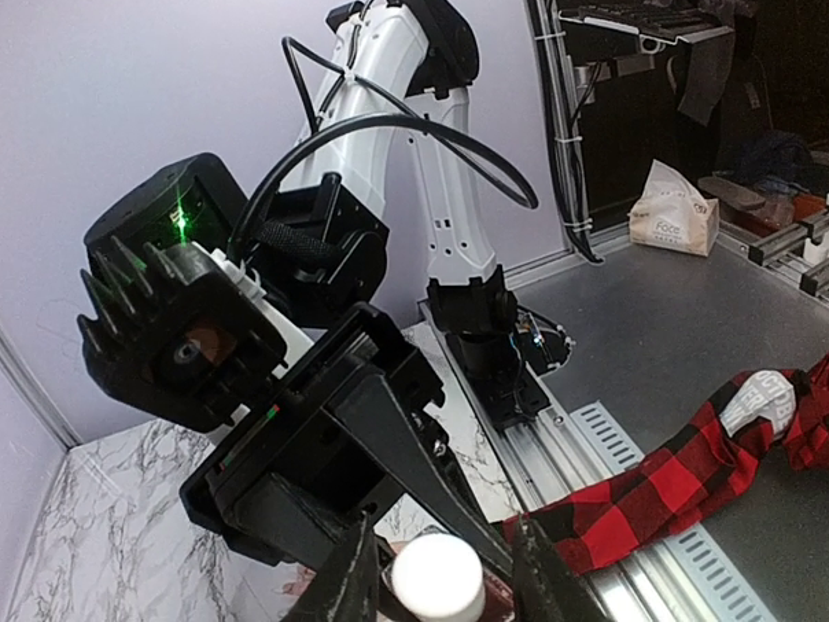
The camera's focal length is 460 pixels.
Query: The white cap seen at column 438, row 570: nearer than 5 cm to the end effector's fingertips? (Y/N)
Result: Y.
